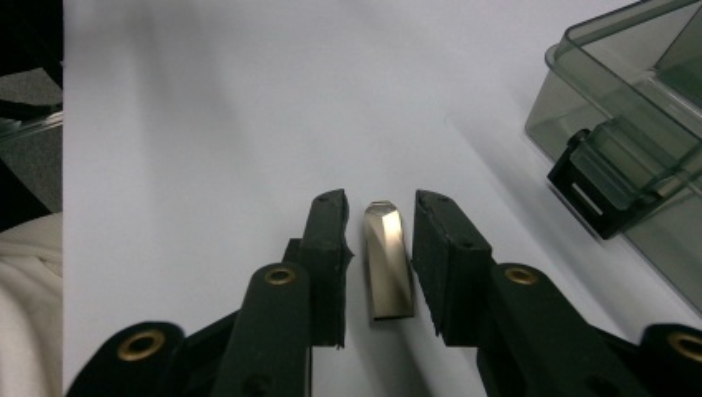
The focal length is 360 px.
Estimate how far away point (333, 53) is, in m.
0.171
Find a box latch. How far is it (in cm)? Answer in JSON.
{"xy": [591, 186], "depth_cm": 10.4}
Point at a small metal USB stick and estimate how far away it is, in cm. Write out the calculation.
Location: (388, 260)
Endpoints: (380, 203), (394, 318)
Apparent size = √((394 − 380)² + (318 − 203)²) = 116 px
Actual size ≈ 3.6 cm
Depth = focal length × actual size ÷ apparent size = 360 × 3.6 ÷ 116 = 11.2 cm
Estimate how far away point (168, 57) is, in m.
0.181
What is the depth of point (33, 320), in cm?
16.5
